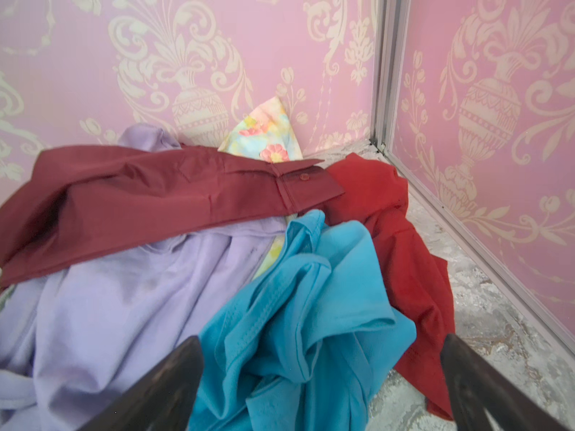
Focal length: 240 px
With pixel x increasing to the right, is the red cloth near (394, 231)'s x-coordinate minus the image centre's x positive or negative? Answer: Positive.
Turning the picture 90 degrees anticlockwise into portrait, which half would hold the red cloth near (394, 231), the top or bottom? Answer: Top.
